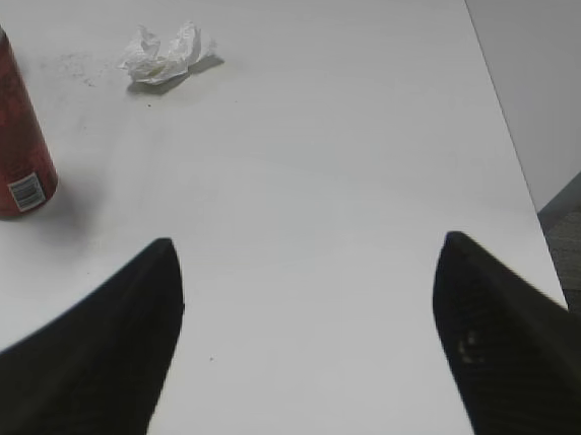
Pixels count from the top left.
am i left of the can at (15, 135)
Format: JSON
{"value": false}
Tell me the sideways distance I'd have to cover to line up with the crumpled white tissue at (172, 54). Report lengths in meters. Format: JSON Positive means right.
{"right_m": -0.121}
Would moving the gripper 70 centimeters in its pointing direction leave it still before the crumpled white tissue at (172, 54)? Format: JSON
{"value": false}
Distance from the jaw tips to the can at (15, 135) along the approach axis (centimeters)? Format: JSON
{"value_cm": 19.6}
